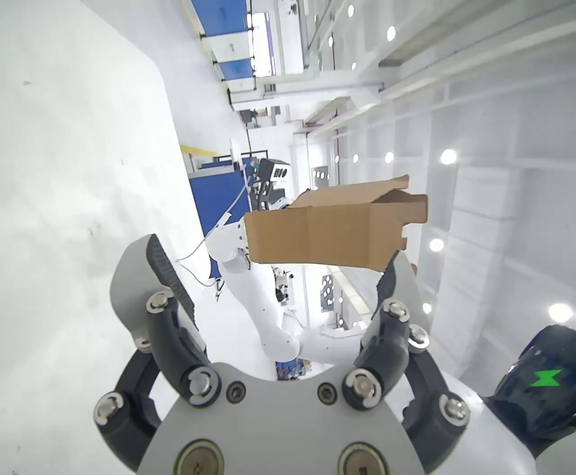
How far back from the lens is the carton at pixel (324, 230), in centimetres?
27.4 centimetres
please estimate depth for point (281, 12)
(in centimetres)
512.2 centimetres
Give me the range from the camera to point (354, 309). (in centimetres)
716.0 centimetres
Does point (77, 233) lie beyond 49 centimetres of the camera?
no
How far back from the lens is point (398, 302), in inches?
3.5 inches
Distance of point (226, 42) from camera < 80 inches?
no
